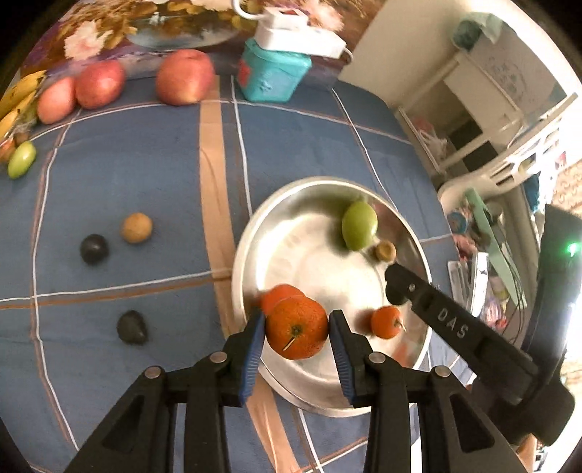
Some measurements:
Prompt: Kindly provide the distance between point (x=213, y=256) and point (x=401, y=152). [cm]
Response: Roughly 38.8 centimetres

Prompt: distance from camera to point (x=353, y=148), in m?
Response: Roughly 0.297 metres

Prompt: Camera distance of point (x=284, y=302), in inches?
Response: Roughly 4.6 inches

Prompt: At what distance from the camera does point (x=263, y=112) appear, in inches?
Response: Roughly 9.7 inches

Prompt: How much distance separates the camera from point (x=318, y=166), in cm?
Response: Roughly 25.0 centimetres

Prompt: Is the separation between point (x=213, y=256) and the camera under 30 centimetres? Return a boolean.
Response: True

